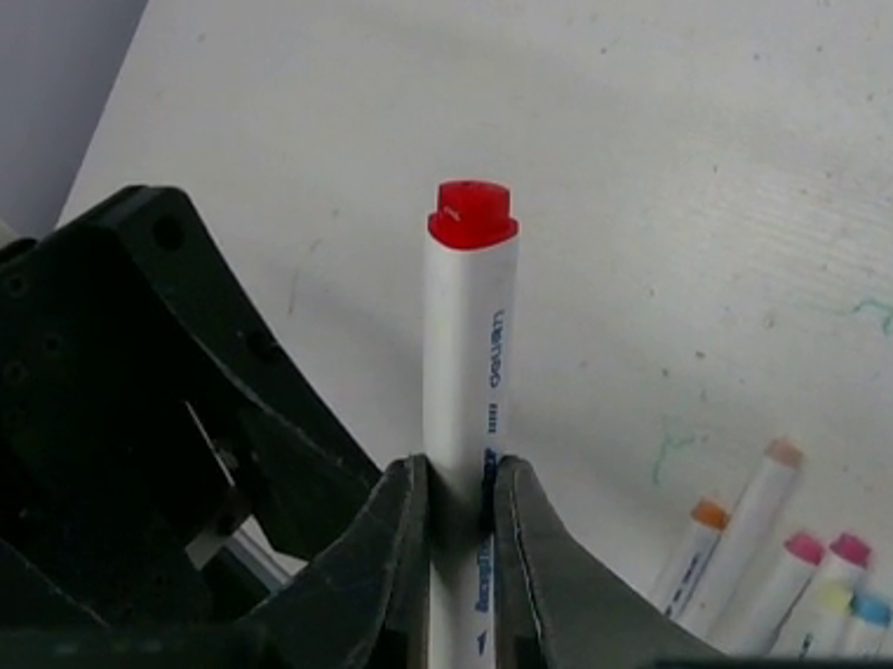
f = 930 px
Prompt: Estimate the red cap @ 468,221's real width, not how big it looks in the image.
Response: About 1.1 cm

Prompt: Not the pixel distance, the real one: how far is the red cap @ 468,221 from the pink cap @ 851,550?
Response: About 23.4 cm

Prompt: Determine whether the red cap @ 468,221 or the pink cap @ 851,550 is closer to the camera.
Response: The red cap

